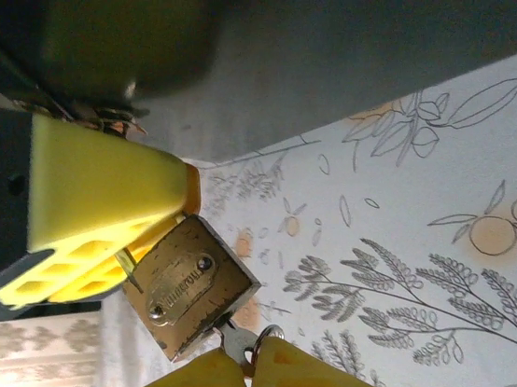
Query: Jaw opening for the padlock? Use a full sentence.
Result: The true width of the padlock is 2.9 centimetres.
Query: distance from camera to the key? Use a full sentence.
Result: The camera's distance to the key comes out to 8.8 centimetres.
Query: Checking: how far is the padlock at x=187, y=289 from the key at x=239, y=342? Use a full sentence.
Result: From the padlock to the key it is 1.8 centimetres.
